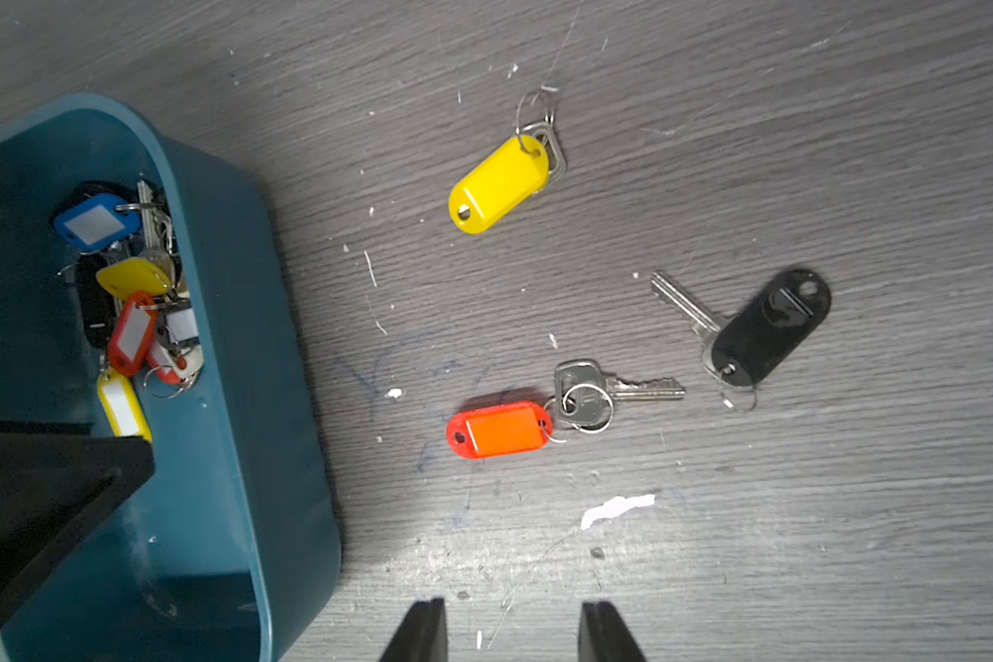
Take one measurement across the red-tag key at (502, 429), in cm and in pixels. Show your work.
Physical span: about 5.0 cm
Endpoints: (447, 438), (552, 422)
Span in pixels = sqrt((552 - 447)^2 + (438 - 422)^2) = 106 px
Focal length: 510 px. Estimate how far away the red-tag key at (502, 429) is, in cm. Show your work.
Depth = focal length * physical span / span in pixels = 510 * 5.0 / 106 = 24.1 cm
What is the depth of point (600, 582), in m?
0.23
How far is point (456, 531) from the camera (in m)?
0.25
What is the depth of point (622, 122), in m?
0.21
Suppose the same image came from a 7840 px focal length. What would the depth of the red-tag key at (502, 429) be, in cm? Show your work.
Depth = focal length * physical span / span in pixels = 7840 * 5.0 / 106 = 369.8 cm
